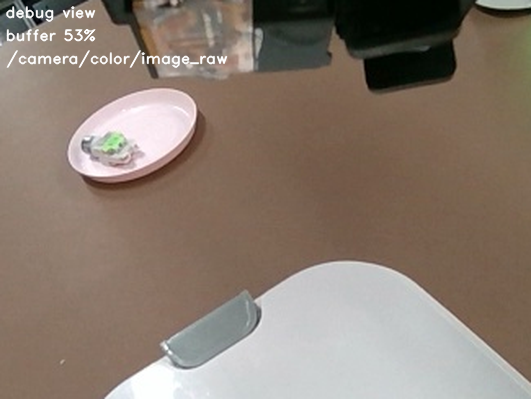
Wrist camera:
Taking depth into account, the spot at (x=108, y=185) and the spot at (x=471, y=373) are 56.2 centimetres apart.
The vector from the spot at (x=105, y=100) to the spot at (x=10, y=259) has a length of 30.8 centimetres.
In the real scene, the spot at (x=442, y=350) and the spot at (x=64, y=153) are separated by 66.4 centimetres, point to point.
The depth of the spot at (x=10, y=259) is 73.3 centimetres.
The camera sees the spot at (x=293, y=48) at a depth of 13.9 centimetres.
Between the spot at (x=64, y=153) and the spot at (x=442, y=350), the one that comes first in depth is the spot at (x=442, y=350).
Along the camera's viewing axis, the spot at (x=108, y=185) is 78.8 centimetres out.
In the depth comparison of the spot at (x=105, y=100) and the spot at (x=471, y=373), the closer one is the spot at (x=471, y=373).
